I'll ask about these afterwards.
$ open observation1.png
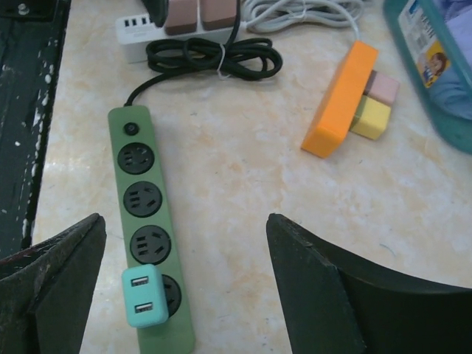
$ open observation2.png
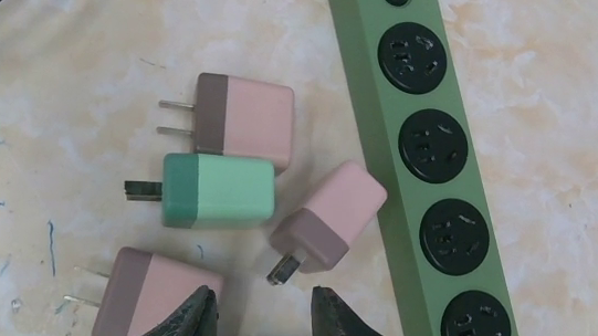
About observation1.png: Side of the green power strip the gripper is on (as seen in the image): right
